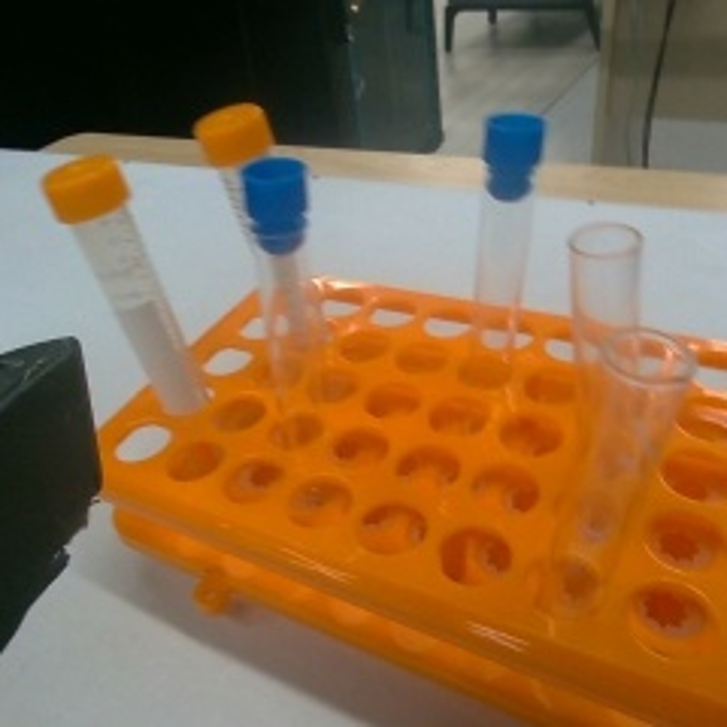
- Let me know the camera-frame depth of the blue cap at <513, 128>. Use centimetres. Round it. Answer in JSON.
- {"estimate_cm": 17}
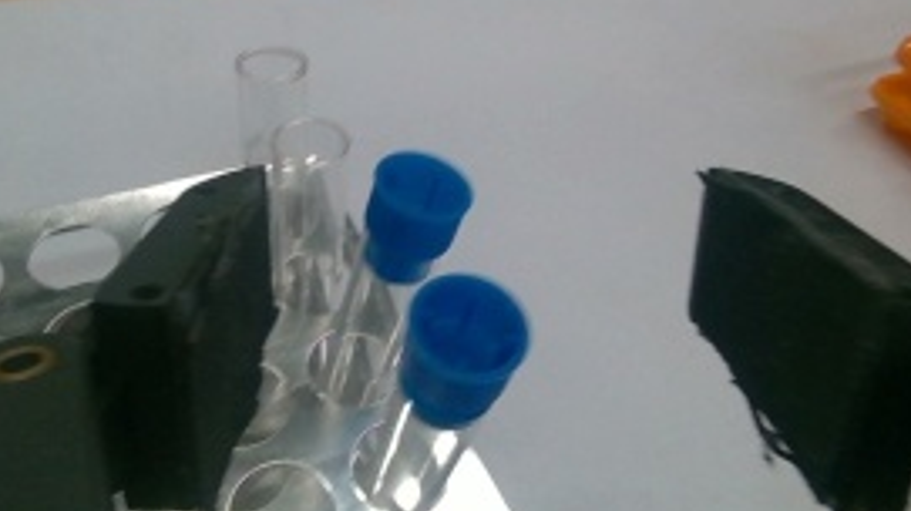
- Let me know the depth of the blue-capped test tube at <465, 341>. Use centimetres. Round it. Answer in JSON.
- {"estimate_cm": 12}
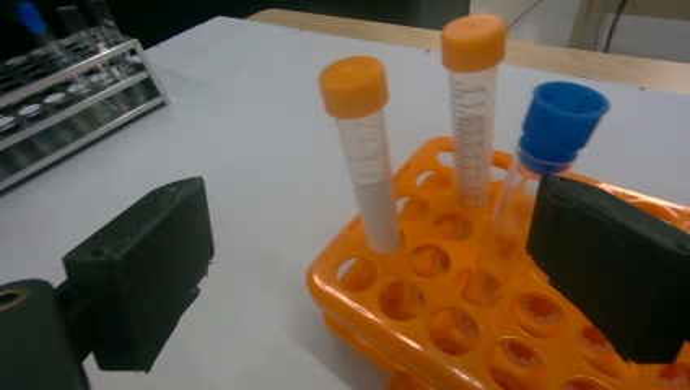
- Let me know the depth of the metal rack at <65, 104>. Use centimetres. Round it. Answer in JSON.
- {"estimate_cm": 33}
